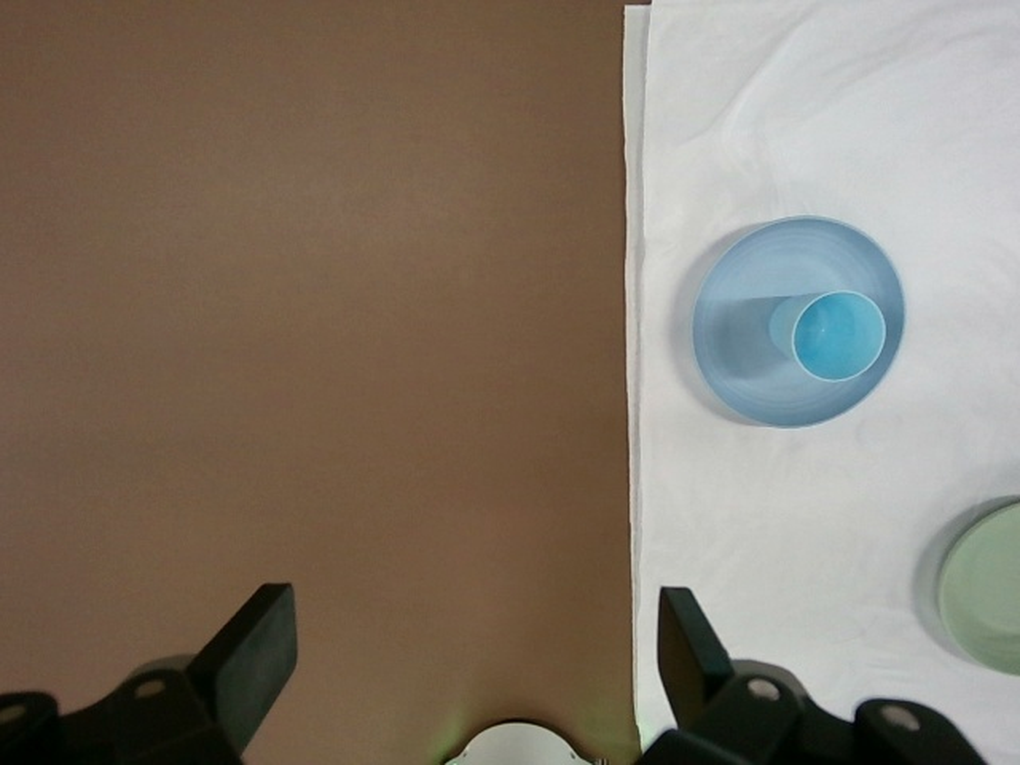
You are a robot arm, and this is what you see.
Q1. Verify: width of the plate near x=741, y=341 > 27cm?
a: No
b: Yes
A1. a: No

